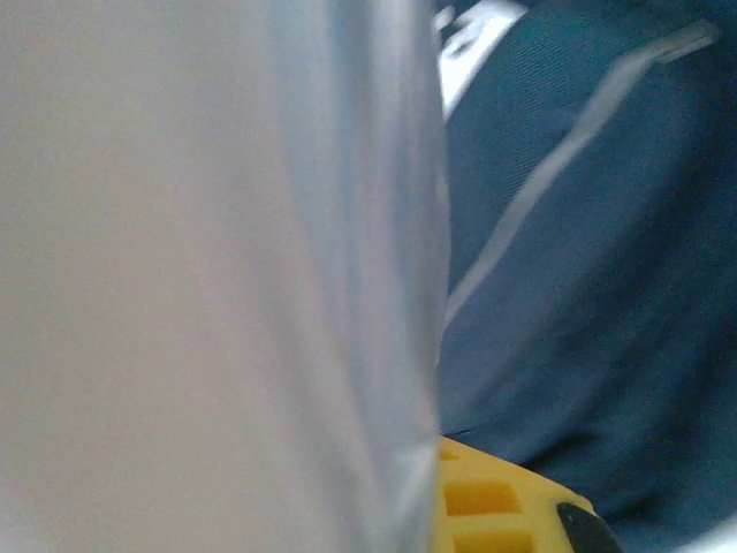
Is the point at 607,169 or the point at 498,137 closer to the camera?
the point at 607,169

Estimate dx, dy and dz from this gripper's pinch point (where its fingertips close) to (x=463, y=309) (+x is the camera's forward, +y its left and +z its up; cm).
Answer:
(15.4, -5.1, 2.0)

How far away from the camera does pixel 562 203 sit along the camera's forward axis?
0.21 metres

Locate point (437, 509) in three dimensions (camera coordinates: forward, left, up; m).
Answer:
(0.064, -0.010, -0.033)

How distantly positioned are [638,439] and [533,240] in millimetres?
99

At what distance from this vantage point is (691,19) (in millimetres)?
181

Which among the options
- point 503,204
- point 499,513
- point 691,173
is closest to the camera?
point 499,513

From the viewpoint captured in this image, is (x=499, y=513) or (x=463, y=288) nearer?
(x=499, y=513)

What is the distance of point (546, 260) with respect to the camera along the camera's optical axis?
20.8 cm

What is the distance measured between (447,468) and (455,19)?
0.31 metres

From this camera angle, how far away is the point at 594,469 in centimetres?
20.4

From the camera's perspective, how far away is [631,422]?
19.5 centimetres

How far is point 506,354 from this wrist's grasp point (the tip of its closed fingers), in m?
0.14

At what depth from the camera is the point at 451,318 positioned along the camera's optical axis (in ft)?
0.83

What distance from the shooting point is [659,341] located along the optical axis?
0.616ft

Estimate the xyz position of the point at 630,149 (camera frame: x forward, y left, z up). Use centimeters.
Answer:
(18.4, -10.7, 5.4)

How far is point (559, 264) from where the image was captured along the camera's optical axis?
0.660ft

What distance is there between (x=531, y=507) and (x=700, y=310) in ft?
0.55

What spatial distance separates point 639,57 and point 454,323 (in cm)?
14.9

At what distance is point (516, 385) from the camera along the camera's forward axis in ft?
0.70

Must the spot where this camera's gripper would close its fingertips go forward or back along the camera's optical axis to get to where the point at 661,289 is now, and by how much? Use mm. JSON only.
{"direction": "forward", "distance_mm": 92}

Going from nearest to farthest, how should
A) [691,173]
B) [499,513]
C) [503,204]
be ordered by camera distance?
[499,513] < [691,173] < [503,204]

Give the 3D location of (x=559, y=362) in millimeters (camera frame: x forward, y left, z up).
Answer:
(201, -85, -36)

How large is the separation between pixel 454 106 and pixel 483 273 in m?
0.11

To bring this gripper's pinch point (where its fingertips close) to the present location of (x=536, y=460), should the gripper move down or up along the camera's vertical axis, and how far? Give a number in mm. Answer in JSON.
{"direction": "down", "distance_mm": 48}

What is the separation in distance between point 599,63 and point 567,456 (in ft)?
0.59

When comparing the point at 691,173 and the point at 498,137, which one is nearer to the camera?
the point at 691,173
